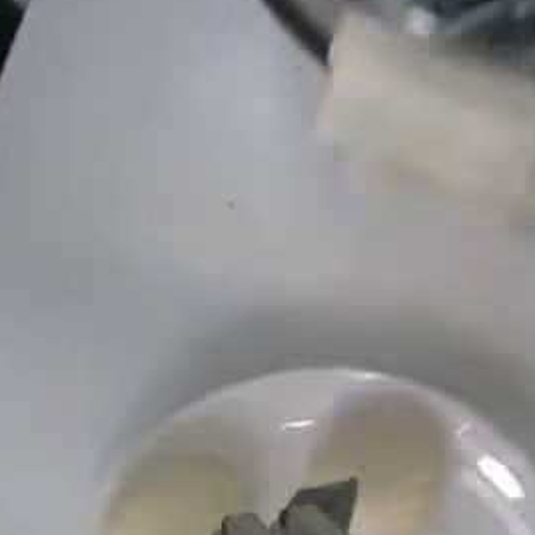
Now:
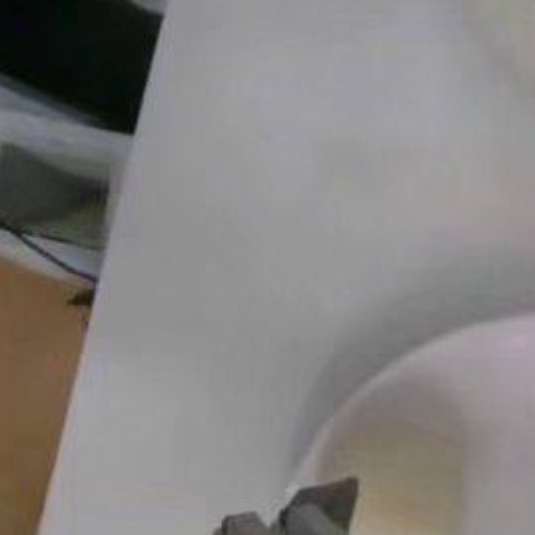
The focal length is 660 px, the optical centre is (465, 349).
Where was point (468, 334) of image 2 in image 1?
[270, 380]
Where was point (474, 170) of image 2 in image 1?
[296, 229]
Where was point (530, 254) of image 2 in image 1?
[341, 310]
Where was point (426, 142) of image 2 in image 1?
[254, 199]
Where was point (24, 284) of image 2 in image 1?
out of view
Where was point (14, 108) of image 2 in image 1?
out of view
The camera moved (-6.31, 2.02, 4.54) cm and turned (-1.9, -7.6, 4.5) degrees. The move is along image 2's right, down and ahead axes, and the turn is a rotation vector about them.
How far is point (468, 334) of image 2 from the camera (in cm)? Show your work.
Same point in image 1: (270, 380)
Lens distortion: small
Corrected for the turn = (270, 380) rotated by (1.9, 7.6, -4.5) degrees = (364, 369)
Disparity in x = 364 - 468 = -104 px
Pixels from centre = 364 - 465 = -101 px
Depth = (focal length * move right - pixels from centre * move ahead) / disparity = (660 * (-6.31) - (-101) * 4.54) / (-104) = (-4164.6 - (-458.54)) / (-104) = -3706.06 / (-104) = 35.6 cm
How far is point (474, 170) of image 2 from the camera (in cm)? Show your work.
Same point in image 1: (296, 229)
Lens distortion: small
Corrected for the turn = (296, 229) rotated by (1.9, 7.6, -4.5) degrees = (376, 220)
Disparity in x = 376 - 474 = -98 px
Pixels from centre = 376 - 465 = -89 px
Depth = (focal length * move right - pixels from centre * move ahead) / disparity = (660 * (-6.31) - (-89) * 4.54) / (-98) = (-4164.6 - (-404.06)) / (-98) = -3760.54 / (-98) = 38.4 cm
